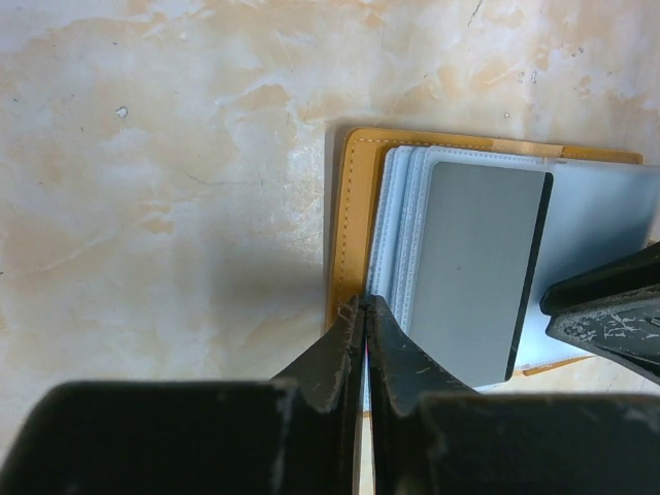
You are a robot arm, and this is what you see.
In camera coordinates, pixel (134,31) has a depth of 0.110 m.
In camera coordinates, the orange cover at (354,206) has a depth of 0.141 m.
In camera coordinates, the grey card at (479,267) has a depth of 0.159 m.
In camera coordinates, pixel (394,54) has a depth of 0.139 m.
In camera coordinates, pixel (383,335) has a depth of 0.106 m.
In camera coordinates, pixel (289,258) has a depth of 0.140 m.
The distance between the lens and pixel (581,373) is 0.227 m.
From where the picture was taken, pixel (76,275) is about 0.117 m away.
